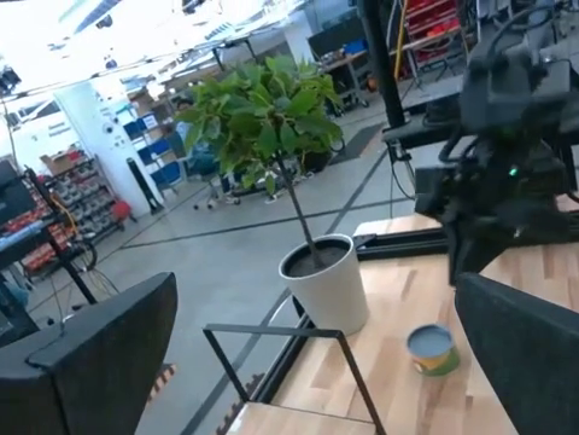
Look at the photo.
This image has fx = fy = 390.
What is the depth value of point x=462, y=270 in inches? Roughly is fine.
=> 17 in
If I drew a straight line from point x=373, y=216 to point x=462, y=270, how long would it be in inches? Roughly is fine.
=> 118 in
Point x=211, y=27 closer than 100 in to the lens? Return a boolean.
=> false
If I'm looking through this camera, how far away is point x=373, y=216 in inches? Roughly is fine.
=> 133 in
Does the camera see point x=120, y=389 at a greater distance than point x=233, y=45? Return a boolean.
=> false
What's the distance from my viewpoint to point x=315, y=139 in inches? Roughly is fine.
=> 22 in
